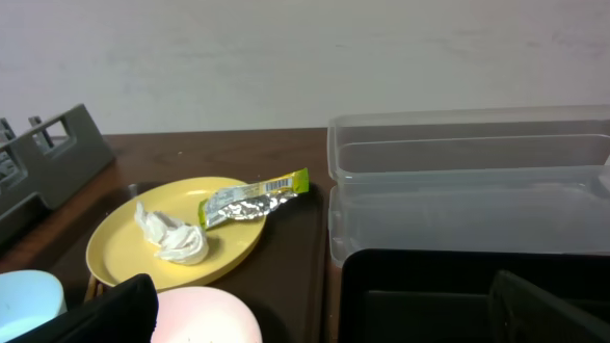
Q: What is the projected distance from the fingertips to the white bowl at pixel (x=200, y=326) along the approach direction in centimetres? No need to be exact.
A: 11cm
Q: What is the forward (approach-axis) distance from the jaw tips to the plate at pixel (x=120, y=240) in centimetres? No need to be exact.
A: 23cm
Q: Do you need to move left to be aligned with the white bowl at pixel (x=200, y=326)? Answer yes or no.
A: yes
Q: Tell me the sideways offset of the plate at pixel (x=120, y=240) relative to the end effector. (Unit: centimetres) No need to be exact.
A: left by 21cm
Q: in gripper frame, up/down to the white bowl at pixel (x=200, y=326) in centimetres? No need to be exact.
A: down by 14cm
